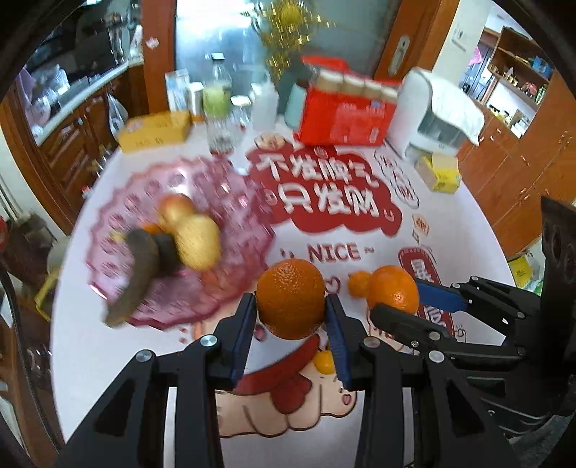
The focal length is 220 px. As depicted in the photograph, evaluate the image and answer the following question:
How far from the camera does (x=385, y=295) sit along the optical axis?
0.450 feet

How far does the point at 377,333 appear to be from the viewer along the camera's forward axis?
0.296 metres

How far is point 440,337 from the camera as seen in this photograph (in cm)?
9.5

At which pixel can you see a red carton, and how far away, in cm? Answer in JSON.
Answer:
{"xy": [346, 115], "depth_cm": 45.7}

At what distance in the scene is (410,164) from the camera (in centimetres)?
58.3

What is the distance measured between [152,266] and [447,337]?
0.874 ft

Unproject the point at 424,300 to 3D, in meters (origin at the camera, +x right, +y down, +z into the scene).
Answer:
(0.111, 0.045, 0.149)

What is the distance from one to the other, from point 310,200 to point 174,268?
0.271 m

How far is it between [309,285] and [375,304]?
0.194 ft

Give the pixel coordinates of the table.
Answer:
[90,324]

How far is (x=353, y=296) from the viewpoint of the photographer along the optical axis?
32.3 cm

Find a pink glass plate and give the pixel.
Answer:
(216,202)

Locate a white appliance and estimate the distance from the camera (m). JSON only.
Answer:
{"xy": [428, 119], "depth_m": 0.442}

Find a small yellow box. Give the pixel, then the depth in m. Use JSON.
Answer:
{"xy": [441, 173], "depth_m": 0.504}

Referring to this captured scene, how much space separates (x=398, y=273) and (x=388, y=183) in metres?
0.434

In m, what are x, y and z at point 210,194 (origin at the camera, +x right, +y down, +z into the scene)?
(-0.126, -0.082, 0.345)

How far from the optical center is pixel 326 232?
1.252 feet

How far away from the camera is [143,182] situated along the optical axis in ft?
1.003

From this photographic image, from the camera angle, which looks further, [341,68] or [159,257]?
[341,68]

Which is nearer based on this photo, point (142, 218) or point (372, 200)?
point (142, 218)

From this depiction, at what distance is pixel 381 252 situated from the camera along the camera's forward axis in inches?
14.91

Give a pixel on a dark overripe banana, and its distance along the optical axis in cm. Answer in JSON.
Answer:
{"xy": [139, 272], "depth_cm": 19.7}

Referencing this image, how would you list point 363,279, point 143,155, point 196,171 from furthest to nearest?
point 143,155
point 196,171
point 363,279
